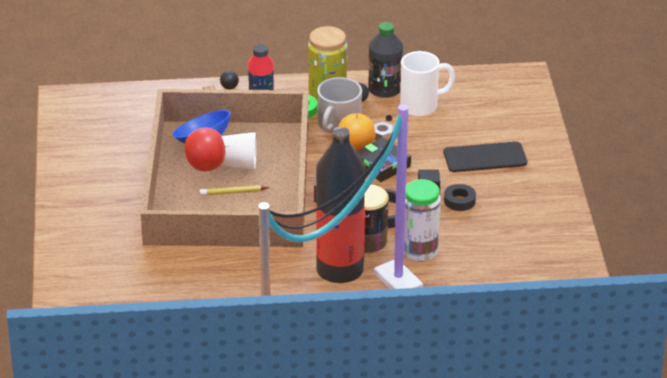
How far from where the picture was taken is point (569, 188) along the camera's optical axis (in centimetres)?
426.5

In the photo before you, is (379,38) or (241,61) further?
(241,61)

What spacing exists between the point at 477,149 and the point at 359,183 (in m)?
0.57

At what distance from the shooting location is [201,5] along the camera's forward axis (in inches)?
234.54

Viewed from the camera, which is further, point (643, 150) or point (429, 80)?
point (643, 150)

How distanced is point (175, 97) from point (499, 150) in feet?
2.13

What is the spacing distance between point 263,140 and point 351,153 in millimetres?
514

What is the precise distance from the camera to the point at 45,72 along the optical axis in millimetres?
5703

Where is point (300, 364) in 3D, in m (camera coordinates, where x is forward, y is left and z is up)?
(3.622, 0.054, -0.287)

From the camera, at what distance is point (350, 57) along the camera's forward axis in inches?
226.92

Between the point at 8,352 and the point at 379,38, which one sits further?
the point at 8,352

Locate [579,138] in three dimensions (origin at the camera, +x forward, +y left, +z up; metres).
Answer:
(5.485, -0.611, 0.126)

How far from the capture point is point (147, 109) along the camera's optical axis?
14.648ft

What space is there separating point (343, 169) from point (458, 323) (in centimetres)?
42.9

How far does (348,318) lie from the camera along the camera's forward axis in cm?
357.1

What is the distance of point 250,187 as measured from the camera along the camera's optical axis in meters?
4.24

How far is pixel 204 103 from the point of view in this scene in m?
4.40
